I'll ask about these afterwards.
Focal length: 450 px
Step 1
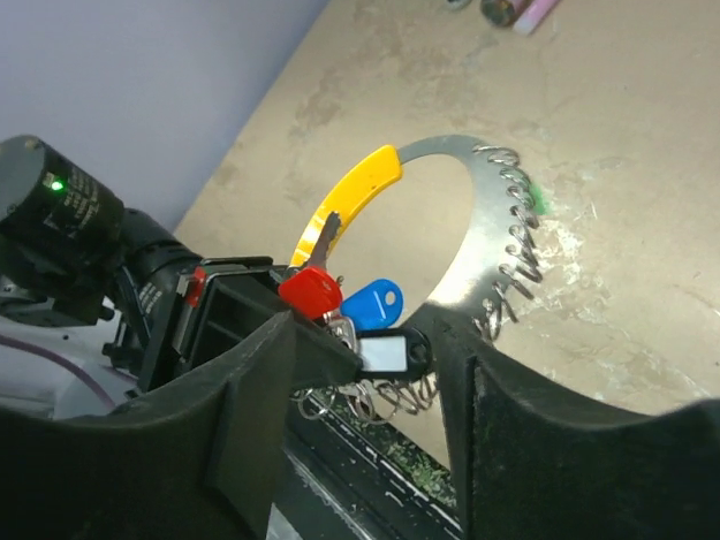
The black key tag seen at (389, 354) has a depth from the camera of 19.4 cm.
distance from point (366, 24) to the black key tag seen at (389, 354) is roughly 67.3 cm
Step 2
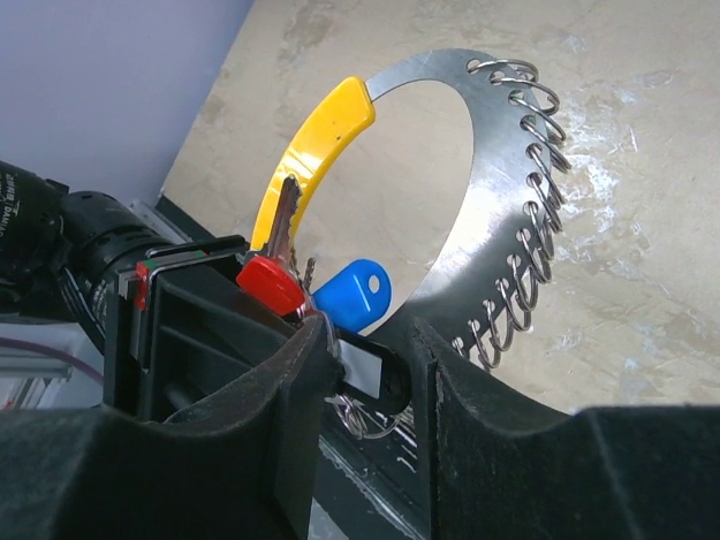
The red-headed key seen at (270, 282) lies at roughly 16.5 cm from the camera.
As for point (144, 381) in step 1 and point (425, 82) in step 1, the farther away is point (425, 82) in step 1.
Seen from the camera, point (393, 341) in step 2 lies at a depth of 14.9 cm.
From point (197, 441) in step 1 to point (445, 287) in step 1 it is 13.8 cm.
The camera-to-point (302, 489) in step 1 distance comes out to 45.8 cm.
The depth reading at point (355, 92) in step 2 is 14.9 cm.
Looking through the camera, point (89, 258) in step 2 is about 22.6 cm away.
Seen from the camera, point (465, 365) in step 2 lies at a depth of 9.9 cm.
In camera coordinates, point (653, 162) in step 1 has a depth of 41.5 cm.
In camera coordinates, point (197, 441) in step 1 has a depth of 7.1 cm.
